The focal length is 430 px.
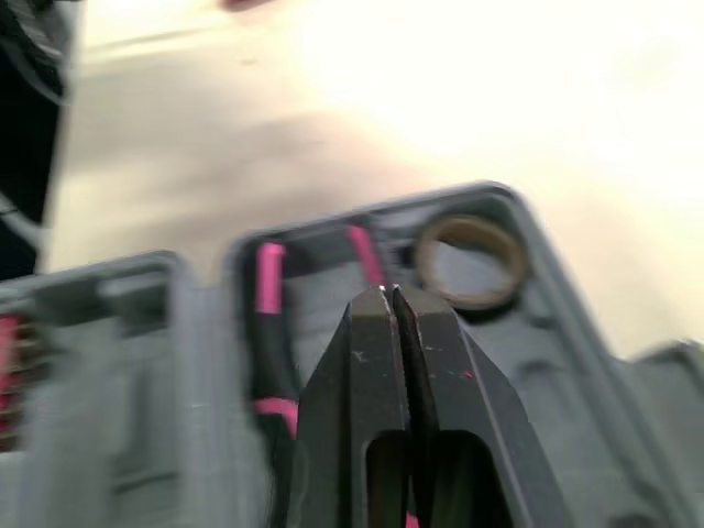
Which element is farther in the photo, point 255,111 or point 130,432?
point 255,111

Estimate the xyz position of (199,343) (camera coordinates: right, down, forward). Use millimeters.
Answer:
(-52, 26, 146)

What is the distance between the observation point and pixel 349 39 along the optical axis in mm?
251

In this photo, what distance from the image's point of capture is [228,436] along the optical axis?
0.133 metres

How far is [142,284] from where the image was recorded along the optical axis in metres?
0.157

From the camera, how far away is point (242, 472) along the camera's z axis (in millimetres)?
129

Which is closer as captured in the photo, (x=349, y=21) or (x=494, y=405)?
(x=494, y=405)

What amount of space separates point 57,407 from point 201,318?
0.060 meters

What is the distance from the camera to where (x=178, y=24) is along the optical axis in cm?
27.4

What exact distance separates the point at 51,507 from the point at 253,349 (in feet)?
0.259

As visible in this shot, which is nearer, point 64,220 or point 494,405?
point 494,405

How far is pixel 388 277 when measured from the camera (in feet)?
0.522

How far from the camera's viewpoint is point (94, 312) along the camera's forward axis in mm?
165

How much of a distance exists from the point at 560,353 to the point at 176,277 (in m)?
0.136

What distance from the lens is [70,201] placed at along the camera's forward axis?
0.679ft

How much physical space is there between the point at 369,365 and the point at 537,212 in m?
0.145

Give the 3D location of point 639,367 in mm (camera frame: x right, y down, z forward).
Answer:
(87, 31, 129)

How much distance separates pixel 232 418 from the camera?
13.7cm

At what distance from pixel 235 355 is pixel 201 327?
1.5cm

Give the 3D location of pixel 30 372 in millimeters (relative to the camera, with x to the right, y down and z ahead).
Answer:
(-118, 39, 156)

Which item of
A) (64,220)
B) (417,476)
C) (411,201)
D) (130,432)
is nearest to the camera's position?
(417,476)

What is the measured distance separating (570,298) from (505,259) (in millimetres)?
27

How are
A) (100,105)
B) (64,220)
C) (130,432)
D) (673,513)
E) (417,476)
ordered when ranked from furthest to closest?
(100,105), (64,220), (130,432), (673,513), (417,476)
